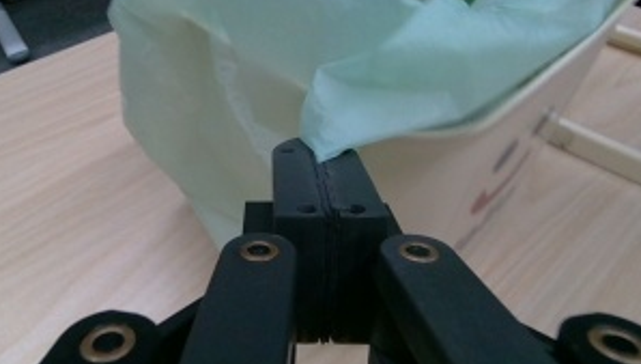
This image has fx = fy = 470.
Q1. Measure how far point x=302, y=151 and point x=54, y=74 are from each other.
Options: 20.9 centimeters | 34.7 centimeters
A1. 34.7 centimeters

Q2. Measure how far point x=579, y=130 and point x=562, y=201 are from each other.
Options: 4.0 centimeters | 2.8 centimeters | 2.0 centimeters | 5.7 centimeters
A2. 5.7 centimeters

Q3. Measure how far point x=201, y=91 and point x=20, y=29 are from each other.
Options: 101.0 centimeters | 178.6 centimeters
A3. 178.6 centimeters

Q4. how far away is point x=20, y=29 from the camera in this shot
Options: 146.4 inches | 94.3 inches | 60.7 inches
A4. 60.7 inches

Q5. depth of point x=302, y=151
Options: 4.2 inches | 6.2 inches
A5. 4.2 inches

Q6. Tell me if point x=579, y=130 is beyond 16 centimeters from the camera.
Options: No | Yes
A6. Yes

